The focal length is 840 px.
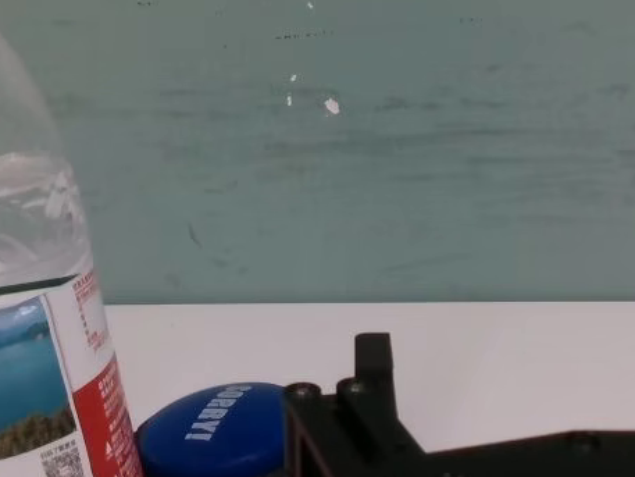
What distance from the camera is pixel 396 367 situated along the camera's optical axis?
1.434 ft

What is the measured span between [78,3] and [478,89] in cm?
24.8

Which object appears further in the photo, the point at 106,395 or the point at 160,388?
the point at 160,388

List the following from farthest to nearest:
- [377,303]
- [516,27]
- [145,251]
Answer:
[145,251] → [377,303] → [516,27]

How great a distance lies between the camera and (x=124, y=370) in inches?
18.90

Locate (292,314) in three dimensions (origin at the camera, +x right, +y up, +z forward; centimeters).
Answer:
(-1.5, -4.7, 52.1)

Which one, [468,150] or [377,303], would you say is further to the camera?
[377,303]

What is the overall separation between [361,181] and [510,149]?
0.090 metres

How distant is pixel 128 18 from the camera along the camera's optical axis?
51.3 cm

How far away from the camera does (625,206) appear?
0.460 m

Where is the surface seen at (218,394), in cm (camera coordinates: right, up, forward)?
(-4.0, -6.4, 34.8)

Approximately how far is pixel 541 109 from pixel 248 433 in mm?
249

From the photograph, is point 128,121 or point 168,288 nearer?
point 128,121

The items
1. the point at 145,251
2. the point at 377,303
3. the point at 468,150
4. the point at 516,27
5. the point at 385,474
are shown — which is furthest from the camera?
the point at 145,251

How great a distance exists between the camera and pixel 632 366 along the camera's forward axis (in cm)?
38.8

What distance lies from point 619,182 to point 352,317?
0.560 ft

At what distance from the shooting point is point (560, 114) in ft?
1.487

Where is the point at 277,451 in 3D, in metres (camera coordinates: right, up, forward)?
(-0.014, -0.076, 0.305)

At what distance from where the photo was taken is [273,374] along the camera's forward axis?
446 millimetres

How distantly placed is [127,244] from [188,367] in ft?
0.440

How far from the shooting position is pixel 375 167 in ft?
1.629

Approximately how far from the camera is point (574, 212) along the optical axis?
47.0 cm

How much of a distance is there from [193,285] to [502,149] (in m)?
0.225
